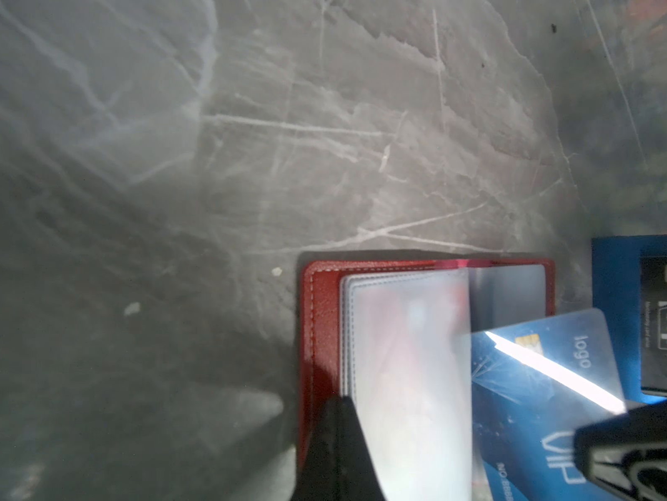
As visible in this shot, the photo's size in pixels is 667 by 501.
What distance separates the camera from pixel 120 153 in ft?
0.242

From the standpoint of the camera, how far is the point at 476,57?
138 millimetres

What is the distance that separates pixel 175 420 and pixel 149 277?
38 millimetres

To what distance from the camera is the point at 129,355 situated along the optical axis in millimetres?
74

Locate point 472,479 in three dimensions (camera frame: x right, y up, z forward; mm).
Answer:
(65, -99, 127)

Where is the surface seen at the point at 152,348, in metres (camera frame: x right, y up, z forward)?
(-0.048, -0.025, 0.076)

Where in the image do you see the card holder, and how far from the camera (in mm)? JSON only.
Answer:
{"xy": [324, 303], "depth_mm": 95}

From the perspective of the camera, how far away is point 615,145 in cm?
21.8

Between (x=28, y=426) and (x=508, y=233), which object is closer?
(x=28, y=426)

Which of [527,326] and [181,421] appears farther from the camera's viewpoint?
[527,326]

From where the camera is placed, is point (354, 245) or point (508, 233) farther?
point (508, 233)

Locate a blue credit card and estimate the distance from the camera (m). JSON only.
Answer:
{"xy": [540, 381], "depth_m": 0.115}

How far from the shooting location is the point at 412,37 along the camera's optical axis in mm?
119

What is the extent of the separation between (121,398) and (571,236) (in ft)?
0.811

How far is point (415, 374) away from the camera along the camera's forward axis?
0.110 m

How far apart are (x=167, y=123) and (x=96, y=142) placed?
0.017 metres

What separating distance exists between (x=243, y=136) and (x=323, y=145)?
2.7cm

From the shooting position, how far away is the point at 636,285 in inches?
7.24

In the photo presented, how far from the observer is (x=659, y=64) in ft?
0.865

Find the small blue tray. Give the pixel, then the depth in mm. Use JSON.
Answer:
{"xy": [614, 277], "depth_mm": 191}
